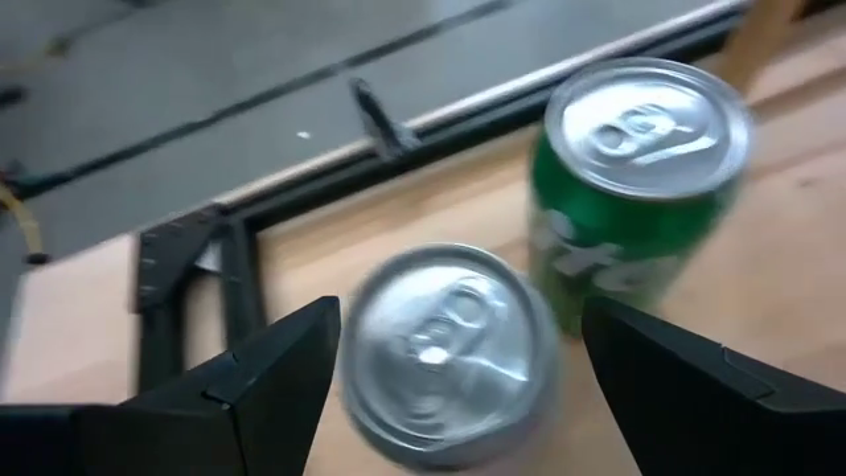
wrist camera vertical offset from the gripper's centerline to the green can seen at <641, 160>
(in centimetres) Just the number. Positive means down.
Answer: -3.6
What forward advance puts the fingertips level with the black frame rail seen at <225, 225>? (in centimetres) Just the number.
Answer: 16.3
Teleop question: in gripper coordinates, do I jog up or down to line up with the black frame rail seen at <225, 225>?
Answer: down
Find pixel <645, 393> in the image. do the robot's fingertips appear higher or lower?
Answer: higher
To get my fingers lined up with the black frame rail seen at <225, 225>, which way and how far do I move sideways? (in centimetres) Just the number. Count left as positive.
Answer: 13.9
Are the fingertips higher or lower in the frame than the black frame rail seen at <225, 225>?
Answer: lower
